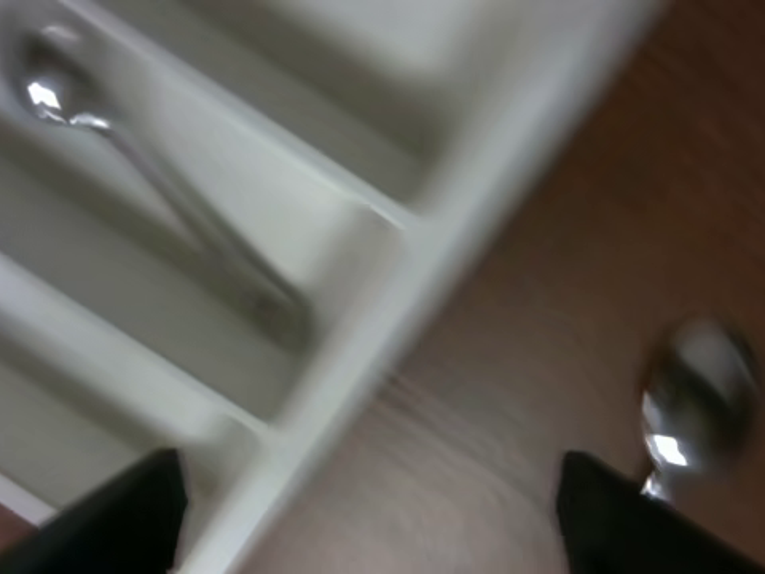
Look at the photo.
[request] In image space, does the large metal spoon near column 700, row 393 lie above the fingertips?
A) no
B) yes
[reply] B
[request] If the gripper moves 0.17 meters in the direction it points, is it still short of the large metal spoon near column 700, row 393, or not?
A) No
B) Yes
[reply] A
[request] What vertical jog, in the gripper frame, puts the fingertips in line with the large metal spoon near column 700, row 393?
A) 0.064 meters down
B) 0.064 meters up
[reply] A
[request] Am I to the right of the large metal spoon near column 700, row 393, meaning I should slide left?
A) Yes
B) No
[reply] B
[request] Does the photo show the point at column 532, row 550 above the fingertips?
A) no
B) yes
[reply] A
